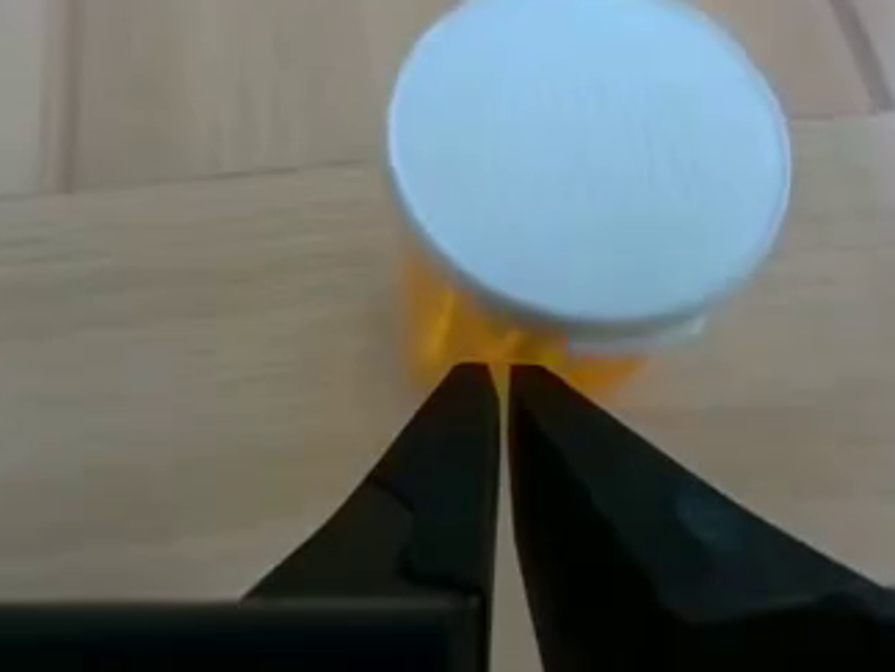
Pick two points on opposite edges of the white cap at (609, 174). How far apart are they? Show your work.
Real span: about 4.2 cm
Endpoints: (450, 15), (727, 292)
Span in pixels = sqrt((727 - 450)^2 + (292 - 15)^2) = 392 px
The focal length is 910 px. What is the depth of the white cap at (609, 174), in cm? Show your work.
Distance = focal length * real span / span in pixels = 910 * 4.2 / 392 = 9.8 cm
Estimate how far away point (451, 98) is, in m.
0.096
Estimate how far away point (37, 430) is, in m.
0.147
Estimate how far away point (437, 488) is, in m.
0.073
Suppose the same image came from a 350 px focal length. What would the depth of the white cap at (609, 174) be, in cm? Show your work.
Distance = focal length * real span / span in pixels = 350 * 4.2 / 392 = 3.8 cm
